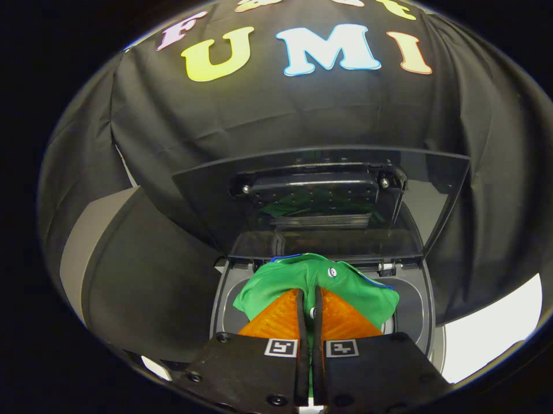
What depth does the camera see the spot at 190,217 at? 99.1 cm.
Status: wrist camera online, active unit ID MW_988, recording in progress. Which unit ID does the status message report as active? The active unit ID is MW_988.
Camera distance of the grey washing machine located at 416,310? 18.3 cm.
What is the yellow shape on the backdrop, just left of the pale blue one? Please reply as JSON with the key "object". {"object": "letter U"}
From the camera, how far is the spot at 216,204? 26.5 cm.
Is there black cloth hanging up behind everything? Yes, there is.
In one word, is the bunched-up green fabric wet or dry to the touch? Unknown
